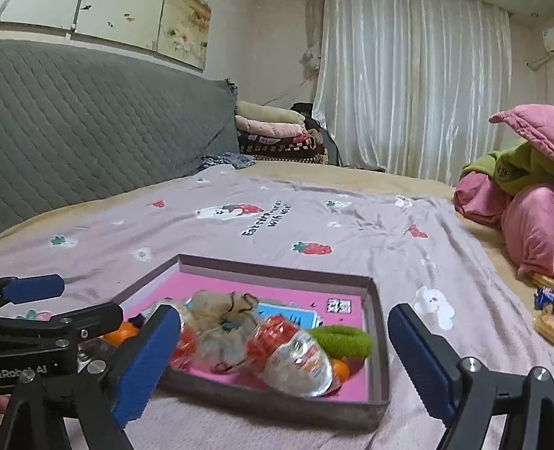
Question: what is distance between point (x=256, y=390) and point (x=192, y=360)
I need it in cm.
Answer: 6.8 centimeters.

Question: Give me the range from the camera to point (x=220, y=352). I need it in cm.
Answer: 22.8 centimeters.

Question: I want to know how far point (x=395, y=91) is from point (x=114, y=239). I need it in cm.
Answer: 277.2 centimeters.

Question: Can you tell how far point (x=463, y=205) is from the camera? I need it in cm.
Answer: 82.3 centimeters.

Question: From this vantage point, how far off is point (x=217, y=89)? I need it in cm.
Answer: 167.8 centimeters.

Question: What's the camera depth reading for point (x=395, y=91)? I need it in cm.
Answer: 238.3 centimeters.

Question: Tell me how far it is between point (x=217, y=89) and point (x=220, y=352). I need it in cm.
Answer: 180.4 centimeters.

Question: Tell me if point (x=192, y=360) is farther away than point (x=256, y=390).
Answer: Yes.

